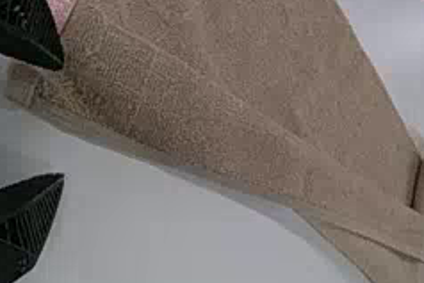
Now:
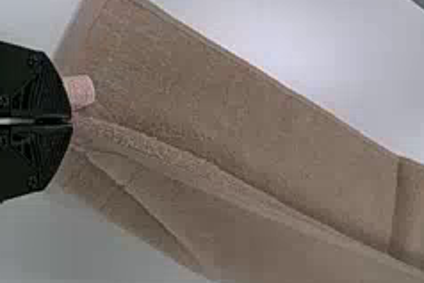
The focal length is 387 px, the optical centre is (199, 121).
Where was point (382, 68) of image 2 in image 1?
[395, 45]
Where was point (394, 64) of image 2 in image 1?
[405, 46]
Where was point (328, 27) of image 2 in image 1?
out of view
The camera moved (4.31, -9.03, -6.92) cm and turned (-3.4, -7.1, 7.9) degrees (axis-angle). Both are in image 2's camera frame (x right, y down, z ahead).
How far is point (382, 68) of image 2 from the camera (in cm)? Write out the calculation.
Same point in image 1: (395, 45)
Lens distortion: small
With the camera's turn undone = (395, 45) rotated by (3.4, 7.1, -7.9) degrees = (448, -18)
Disparity in y = -18 - 68 = -86 px
Pixels from centre = -18 - 121 = -139 px
Depth = (focal length × move down - pixels from centre × move ahead) / disparity = (387 × (-9.03) - (-139) × (-6.92)) / (-86) = (-3494.61 - 961.88) / (-86) = -4456.49 / (-86) = 51.8 cm
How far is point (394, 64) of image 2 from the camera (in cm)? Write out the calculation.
Same point in image 1: (405, 46)
Lens distortion: small
With the camera's turn undone = (405, 46) rotated by (3.4, 7.1, -7.9) degrees = (460, -19)
Disparity in y = -19 - 64 = -83 px
Pixels from centre = -19 - 121 = -140 px
Depth = (focal length × move down - pixels from centre × move ahead) / disparity = (387 × (-9.03) - (-140) × (-6.92)) / (-83) = (-3494.61 - 968.8) / (-83) = -4463.41 / (-83) = 53.8 cm
